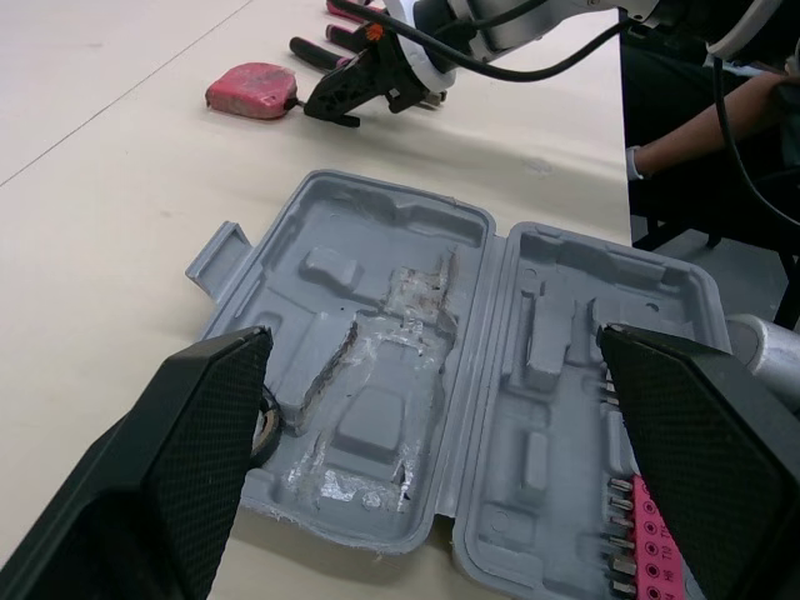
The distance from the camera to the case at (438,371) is 24.1 cm.
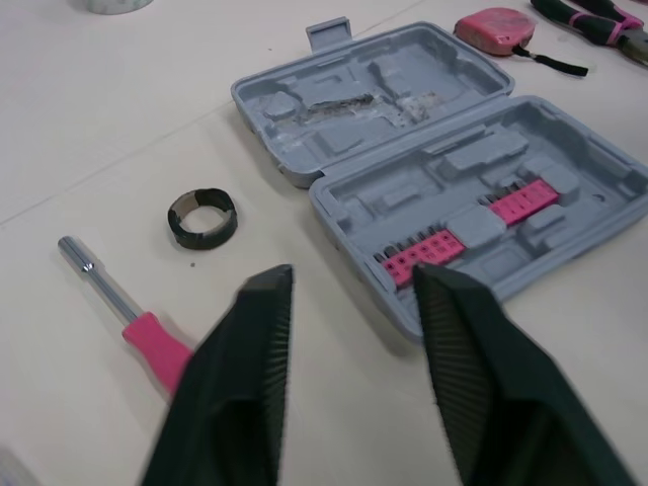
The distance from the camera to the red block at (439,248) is 22.9 cm.
